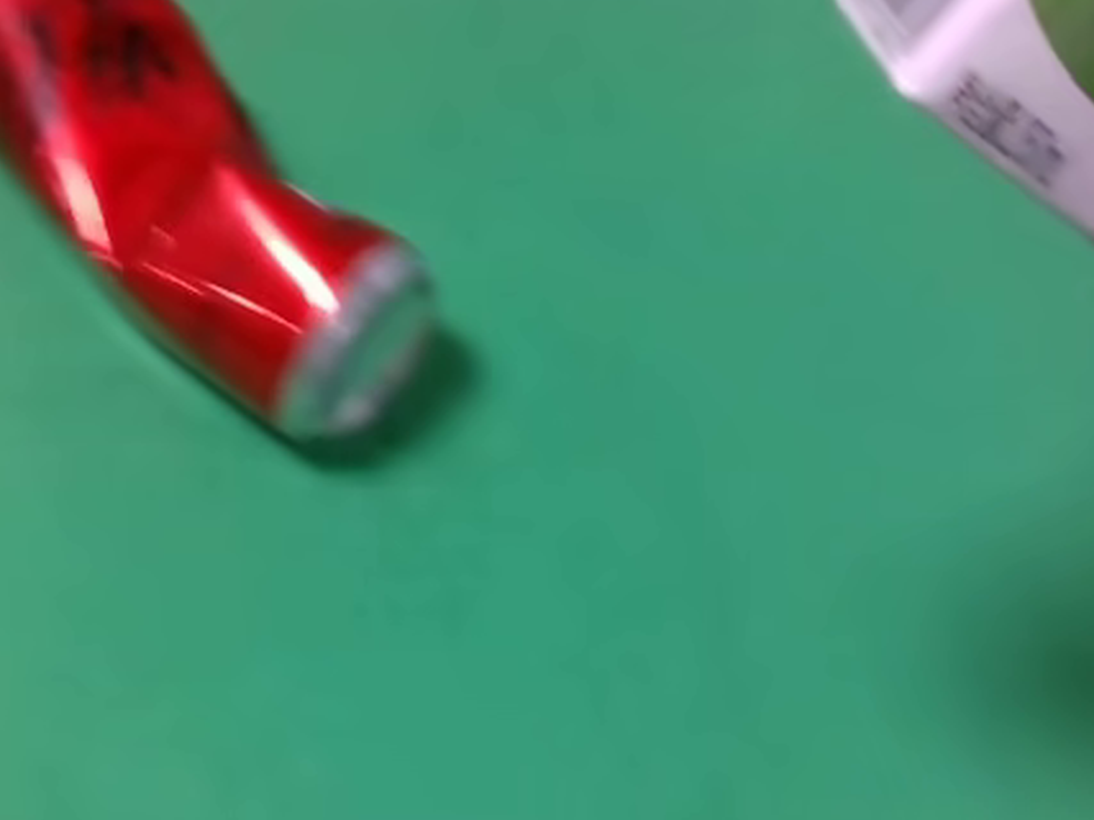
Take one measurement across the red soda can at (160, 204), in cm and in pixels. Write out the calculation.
Real size ≈ 5.0 cm
Edge pixels: (94, 268), (248, 121)
Size in pixels = sqrt((248 - 94)^2 + (268 - 121)^2) = 213 px
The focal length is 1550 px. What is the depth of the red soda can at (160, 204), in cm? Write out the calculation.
Distance from the camera = focal length * real size / size in pixels = 1550 * 5.0 / 213 = 36.4 cm
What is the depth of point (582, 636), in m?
0.38
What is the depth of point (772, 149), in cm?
45.2
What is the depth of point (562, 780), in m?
0.36
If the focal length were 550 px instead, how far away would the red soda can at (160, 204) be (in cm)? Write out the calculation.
Distance from the camera = focal length * real size / size in pixels = 550 * 5.0 / 213 = 12.9 cm
